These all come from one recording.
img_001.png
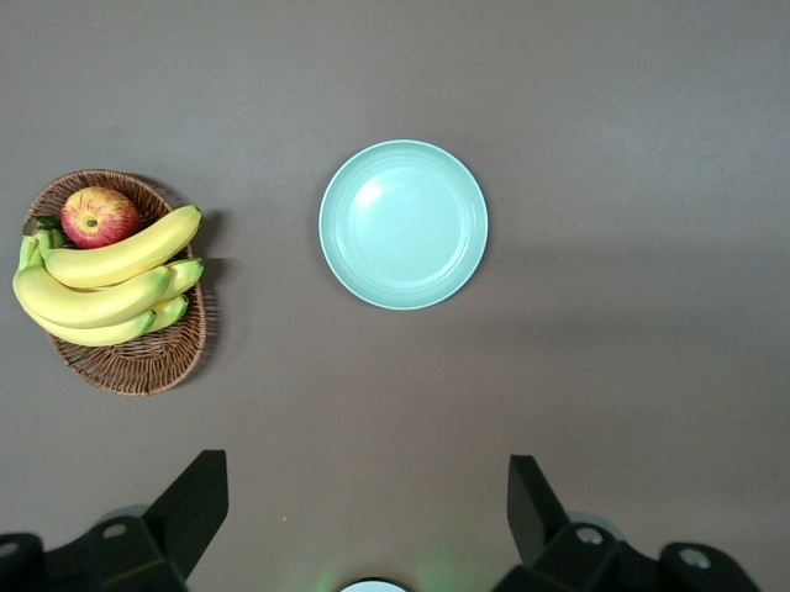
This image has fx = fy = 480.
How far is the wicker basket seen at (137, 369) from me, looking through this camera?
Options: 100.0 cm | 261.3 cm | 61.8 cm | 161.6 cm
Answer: 61.8 cm
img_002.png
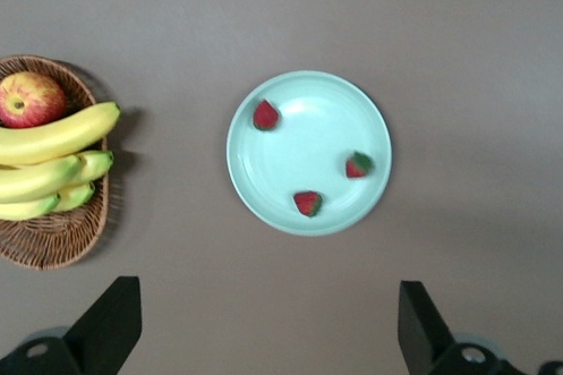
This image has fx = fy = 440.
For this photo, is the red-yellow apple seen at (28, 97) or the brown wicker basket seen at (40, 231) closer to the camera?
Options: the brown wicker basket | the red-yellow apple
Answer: the red-yellow apple
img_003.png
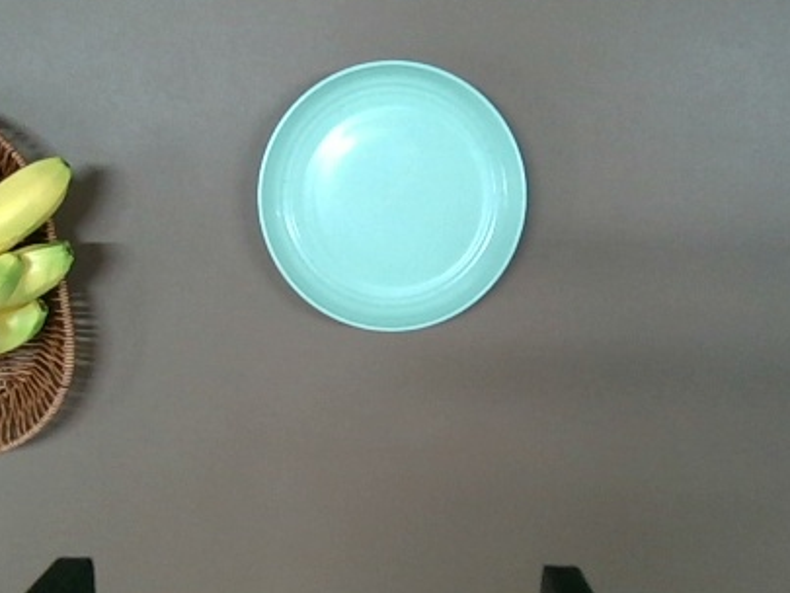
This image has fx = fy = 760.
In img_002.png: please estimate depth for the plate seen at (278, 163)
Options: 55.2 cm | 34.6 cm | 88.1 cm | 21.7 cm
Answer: 55.2 cm
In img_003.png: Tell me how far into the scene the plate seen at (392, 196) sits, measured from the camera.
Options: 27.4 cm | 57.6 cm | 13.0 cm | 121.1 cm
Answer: 57.6 cm
